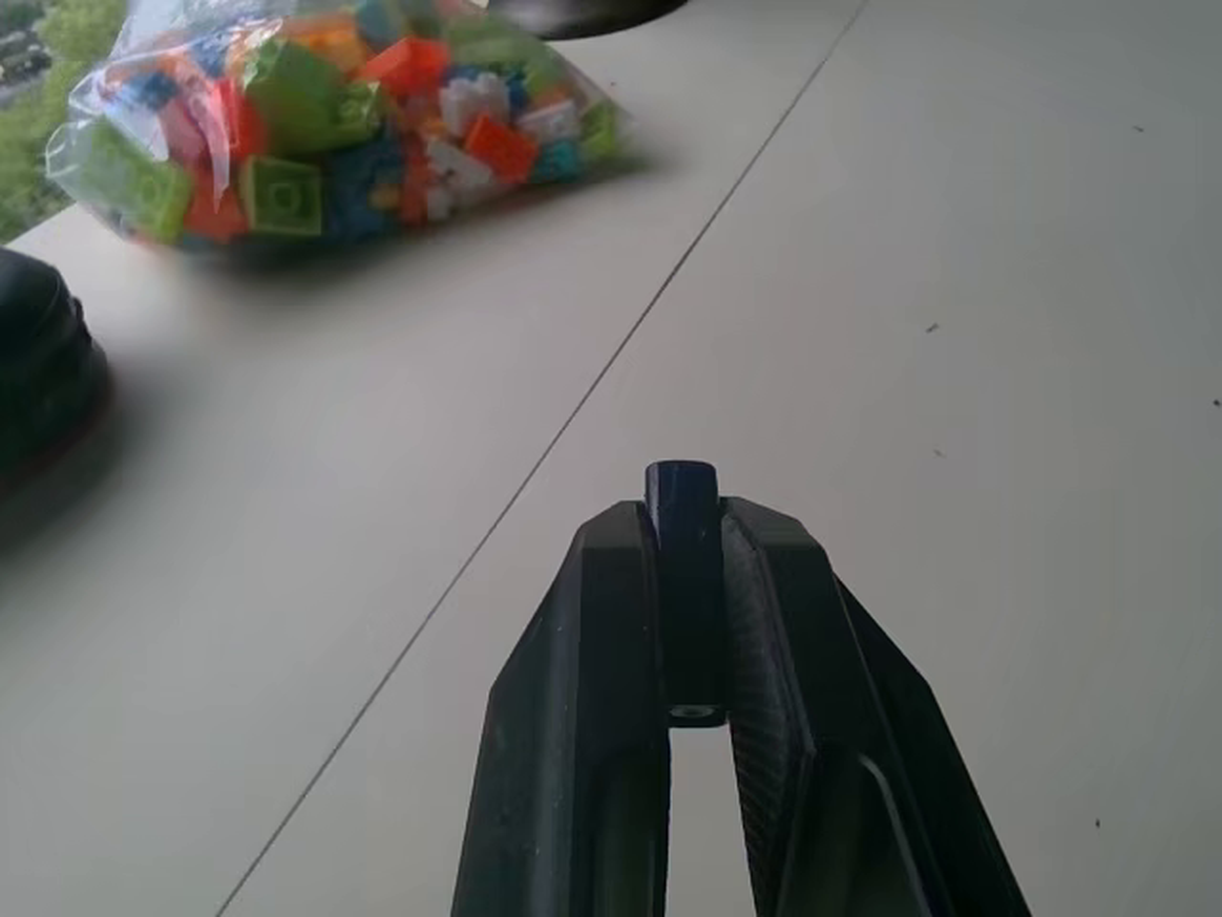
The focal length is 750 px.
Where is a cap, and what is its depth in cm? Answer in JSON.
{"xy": [682, 493], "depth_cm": 9.4}
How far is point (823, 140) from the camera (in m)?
0.348
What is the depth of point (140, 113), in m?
0.274
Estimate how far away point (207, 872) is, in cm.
16.1
